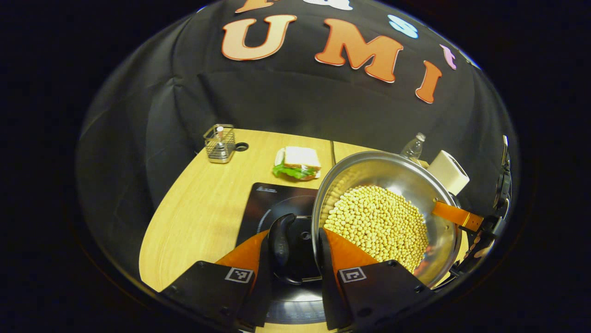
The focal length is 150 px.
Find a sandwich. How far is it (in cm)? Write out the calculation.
Pixel: (296, 158)
Edge pixels: (274, 161), (320, 165)
Size in the image = sqrt((320 - 274)^2 + (165 - 161)^2) = 46 px
Actual size ≈ 14.1 cm
Distance = focal length * actual size / size in the image = 150 * 14.1 / 46 = 46.0 cm
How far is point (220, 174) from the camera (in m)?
0.39
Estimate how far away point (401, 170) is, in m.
0.23
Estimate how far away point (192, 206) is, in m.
0.29
